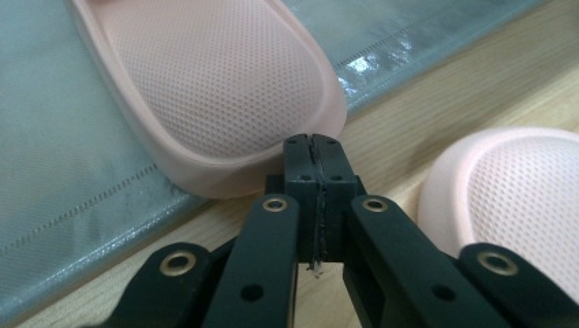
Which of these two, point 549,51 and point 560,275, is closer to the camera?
point 560,275

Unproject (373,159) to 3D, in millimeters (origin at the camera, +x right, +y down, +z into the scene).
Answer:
(40, -2, 143)

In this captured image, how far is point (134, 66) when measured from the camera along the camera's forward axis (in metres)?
0.124

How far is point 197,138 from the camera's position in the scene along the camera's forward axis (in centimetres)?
11.2

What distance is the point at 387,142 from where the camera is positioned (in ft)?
0.480

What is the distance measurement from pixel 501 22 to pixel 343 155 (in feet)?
0.515

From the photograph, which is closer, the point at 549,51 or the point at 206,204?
the point at 206,204

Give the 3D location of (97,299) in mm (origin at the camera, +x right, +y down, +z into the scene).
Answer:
(-78, 55, 120)

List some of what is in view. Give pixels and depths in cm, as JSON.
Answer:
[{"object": "pink slipper", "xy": [226, 82], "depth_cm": 12.0}]

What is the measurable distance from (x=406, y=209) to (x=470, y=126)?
0.191 feet

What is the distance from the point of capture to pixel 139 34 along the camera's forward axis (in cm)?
13.2

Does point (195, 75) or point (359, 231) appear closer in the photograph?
point (359, 231)

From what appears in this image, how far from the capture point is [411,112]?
0.153 m

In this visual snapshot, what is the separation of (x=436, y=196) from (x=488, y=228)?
2.0 cm

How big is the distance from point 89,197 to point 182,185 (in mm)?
48

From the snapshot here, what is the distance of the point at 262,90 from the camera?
0.119 m

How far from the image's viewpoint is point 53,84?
0.160 meters

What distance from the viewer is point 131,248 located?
0.127m
